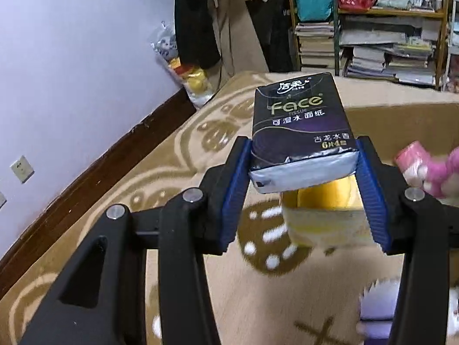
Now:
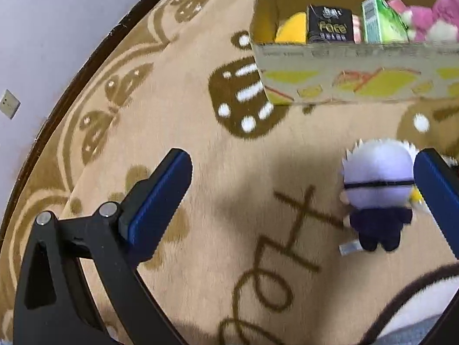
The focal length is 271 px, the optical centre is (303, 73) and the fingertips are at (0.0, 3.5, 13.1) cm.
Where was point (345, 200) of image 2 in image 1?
[360, 330]
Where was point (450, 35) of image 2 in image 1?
out of view
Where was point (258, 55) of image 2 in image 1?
[285, 209]
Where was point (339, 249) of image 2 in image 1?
out of view
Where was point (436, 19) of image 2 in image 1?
[450, 173]
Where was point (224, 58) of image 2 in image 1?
[251, 199]
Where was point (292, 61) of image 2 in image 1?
[316, 219]
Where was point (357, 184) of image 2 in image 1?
[372, 319]
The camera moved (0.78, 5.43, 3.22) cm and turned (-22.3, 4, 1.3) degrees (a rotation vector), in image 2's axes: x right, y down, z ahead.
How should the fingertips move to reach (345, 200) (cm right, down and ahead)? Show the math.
In image 1: (360, 330)
Lens distortion: too large to triangulate
Depth ~ 23.9 cm
Right of the camera ~ 4.1 cm
Down from the camera ~ 12.2 cm
From the fingertips = (right, down, depth) - fingertips = (4.1, 12.2, 23.9) - (0.0, 3.5, 13.1) = (4.1, 8.7, 10.8) cm
If I closed now, would that point be between the fingertips? no
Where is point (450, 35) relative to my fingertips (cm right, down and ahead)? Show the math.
In image 1: out of view, so can't triangulate
Depth ~ 23.9 cm
Right of the camera ~ 14.7 cm
Down from the camera ~ -3.8 cm
From the fingertips = (right, down, depth) - fingertips = (14.7, -3.8, 23.9) - (0.0, 3.5, 13.1) = (14.7, -7.3, 10.8) cm
If I closed now, would that point be between the fingertips? no
